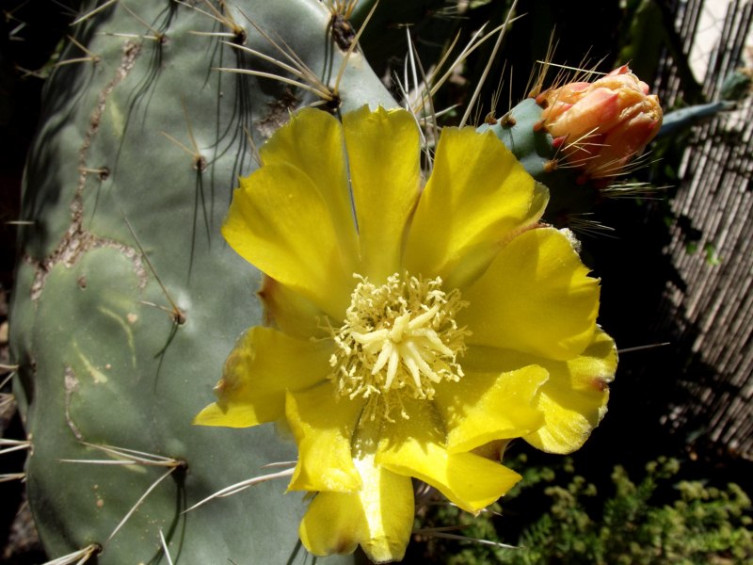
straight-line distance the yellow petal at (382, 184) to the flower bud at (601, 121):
46 mm
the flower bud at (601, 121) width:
23 mm
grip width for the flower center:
28 mm
